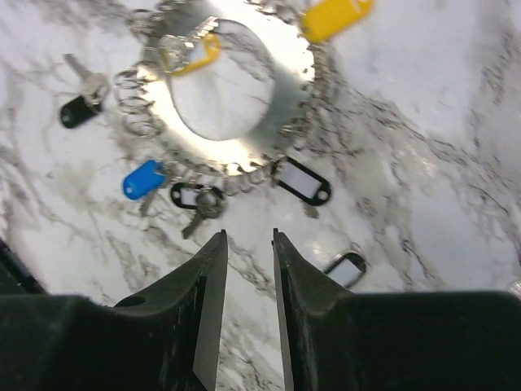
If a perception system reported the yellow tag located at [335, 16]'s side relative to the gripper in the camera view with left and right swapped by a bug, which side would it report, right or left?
left
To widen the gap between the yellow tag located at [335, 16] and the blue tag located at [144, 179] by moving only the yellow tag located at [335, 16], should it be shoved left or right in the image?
right
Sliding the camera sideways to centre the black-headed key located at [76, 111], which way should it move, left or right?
left
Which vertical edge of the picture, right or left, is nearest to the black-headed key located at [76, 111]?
left
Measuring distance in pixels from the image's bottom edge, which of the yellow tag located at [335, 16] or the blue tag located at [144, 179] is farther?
the yellow tag
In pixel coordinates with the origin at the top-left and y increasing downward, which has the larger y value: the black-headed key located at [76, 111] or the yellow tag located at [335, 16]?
the black-headed key
